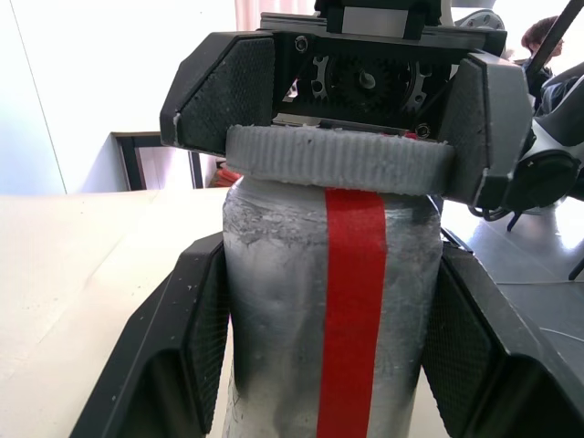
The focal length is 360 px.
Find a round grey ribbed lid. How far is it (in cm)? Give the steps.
Position in the image: (339, 159)
Opposite edges: (227, 147), (447, 169)
Apparent size = √((447 - 227)² + (169 - 147)²) = 221 px
Real size ≈ 4.1 cm
Depth = focal length · real size / apparent size = 360 · 4.1 / 221 = 6.7 cm
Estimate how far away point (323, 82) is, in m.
0.13
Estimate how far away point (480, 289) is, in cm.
6.7
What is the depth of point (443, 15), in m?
0.12
